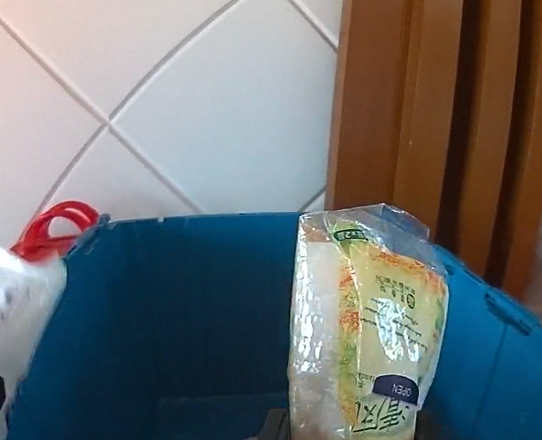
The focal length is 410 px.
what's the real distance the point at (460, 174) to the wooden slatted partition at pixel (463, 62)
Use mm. 230 mm
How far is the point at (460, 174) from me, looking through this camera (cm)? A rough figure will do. 74 cm
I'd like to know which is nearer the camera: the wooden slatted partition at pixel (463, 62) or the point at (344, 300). the point at (344, 300)
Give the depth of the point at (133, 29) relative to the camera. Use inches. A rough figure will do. 28 in
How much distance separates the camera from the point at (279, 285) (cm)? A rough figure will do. 58 cm
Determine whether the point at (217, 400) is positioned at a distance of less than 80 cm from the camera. yes
